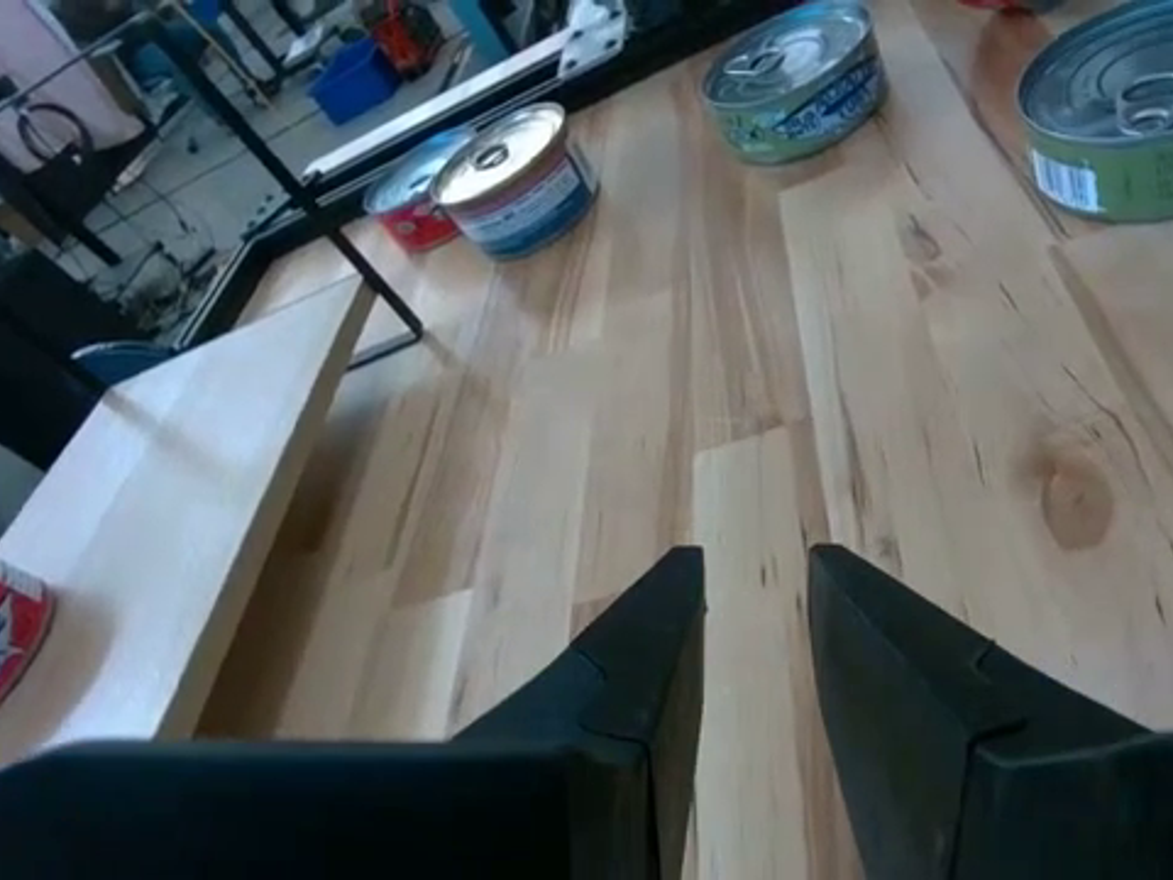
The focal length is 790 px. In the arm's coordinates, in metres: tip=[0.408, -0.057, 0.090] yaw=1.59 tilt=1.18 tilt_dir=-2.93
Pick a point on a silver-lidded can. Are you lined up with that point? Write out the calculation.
Silver-lidded can: pixel (797, 81)
Spot straight below the gripper: (935, 826)
Offset right in the picture ~ 0.016 m (measured in the arm's xy plane; from this camera angle, the point appears left of the landing spot)
Offset up in the picture ~ 0.303 m
Picture right, in the arm's axes = (cos(yaw), sin(yaw)) = (cos(1.59), sin(1.59)) = (-0.019, 1.000)
Picture up, in the arm's axes = (-sin(yaw), cos(yaw)) = (-1.000, -0.019)
Move = offset right * picture right + offset up * picture up = 0.016 * (-0.019, 1.000) + 0.303 * (-1.000, -0.019) = (-0.303, 0.010) m
Target = tip + move = (0.408, -0.057) + (-0.303, 0.010) = (0.105, -0.047) m
Length of the move = sqrt((-0.303)**2 + 0.010**2) = 0.303 m
Lined up (within 0.02 m)? 0.303 >= 0.02, so no
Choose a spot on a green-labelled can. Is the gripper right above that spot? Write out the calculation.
Green-labelled can: pixel (1166, 94)
Spot straight below the gripper: (935, 826)
Offset right in the picture ~ 0.123 m
Offset up in the picture ~ 0.186 m
Picture right, in the arm's axes = (cos(yaw), sin(yaw)) = (cos(1.59), sin(1.59)) = (-0.019, 1.000)
Picture up, in the arm's axes = (-sin(yaw), cos(yaw)) = (-1.000, -0.019)
Move = offset right * picture right + offset up * picture up = 0.123 * (-0.019, 1.000) + 0.186 * (-1.000, -0.019) = (-0.188, 0.119) m
Target = tip + move = (0.408, -0.057) + (-0.188, 0.119) = (0.220, 0.062) m
Length of the move = sqrt((-0.188)**2 + 0.119**2) = 0.222 m
Lined up (within 0.02 m)? 0.222 >= 0.02, so no
